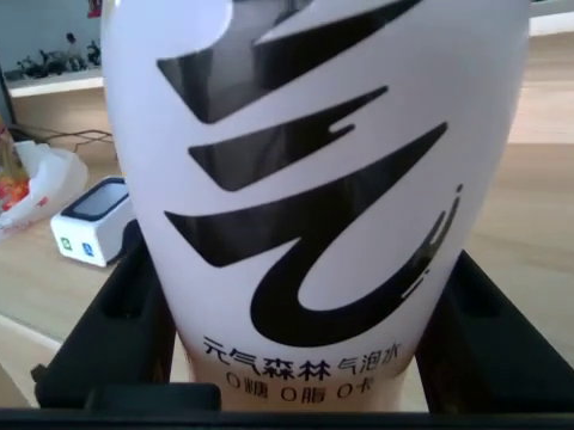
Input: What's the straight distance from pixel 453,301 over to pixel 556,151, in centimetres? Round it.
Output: 53cm
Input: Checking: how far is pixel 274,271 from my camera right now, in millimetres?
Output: 64mm
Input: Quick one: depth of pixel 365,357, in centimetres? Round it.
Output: 8cm
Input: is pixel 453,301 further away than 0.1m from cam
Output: Nope
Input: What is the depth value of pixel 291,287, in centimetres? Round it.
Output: 7cm
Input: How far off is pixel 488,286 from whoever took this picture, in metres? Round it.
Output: 0.09m
